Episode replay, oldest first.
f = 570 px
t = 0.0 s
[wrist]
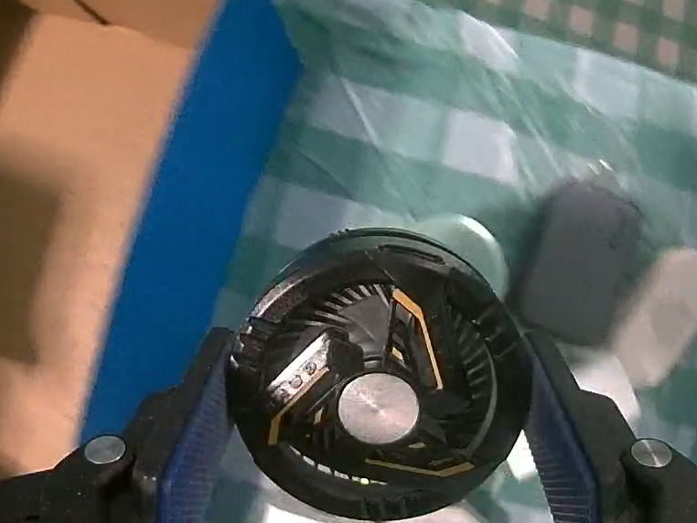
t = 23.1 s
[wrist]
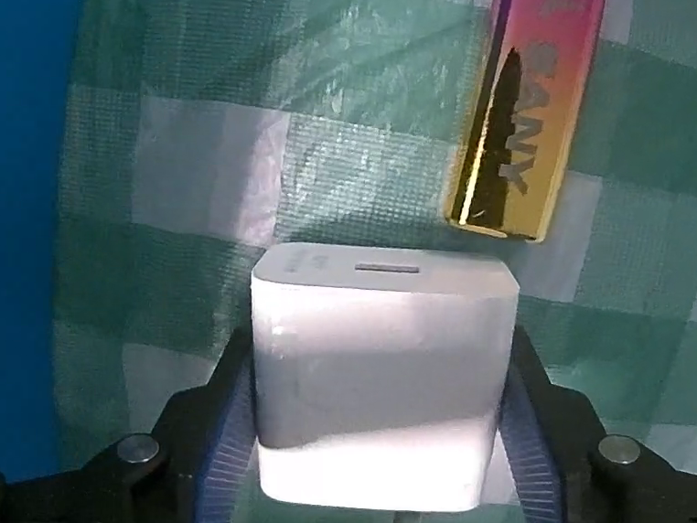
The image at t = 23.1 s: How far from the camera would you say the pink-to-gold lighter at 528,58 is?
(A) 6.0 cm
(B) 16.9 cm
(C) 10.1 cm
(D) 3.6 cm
C
